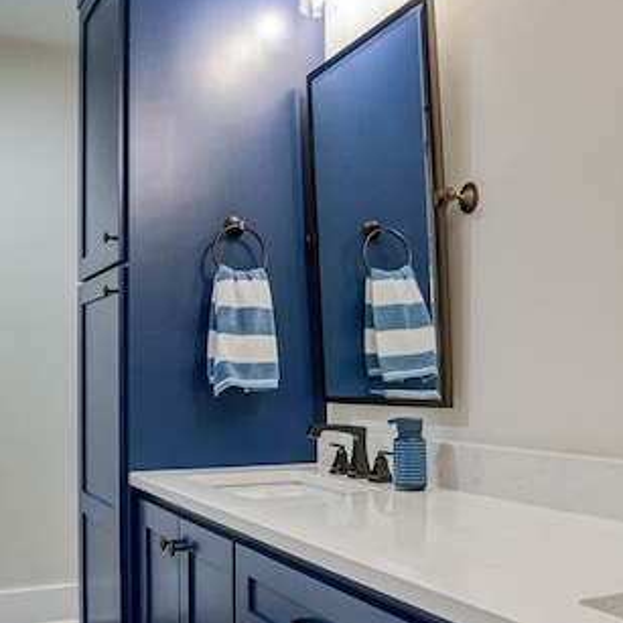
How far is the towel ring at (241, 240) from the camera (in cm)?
235.2
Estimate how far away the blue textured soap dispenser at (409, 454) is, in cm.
188.8
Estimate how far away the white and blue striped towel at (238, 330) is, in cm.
228.9
